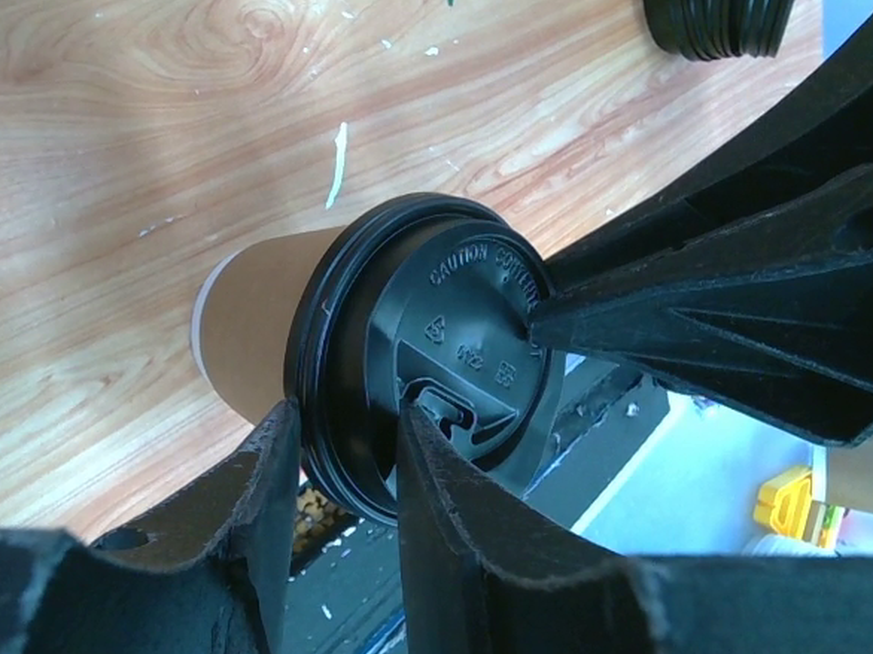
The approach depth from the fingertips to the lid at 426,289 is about 2.4 centimeters.
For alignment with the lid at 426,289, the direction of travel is right.
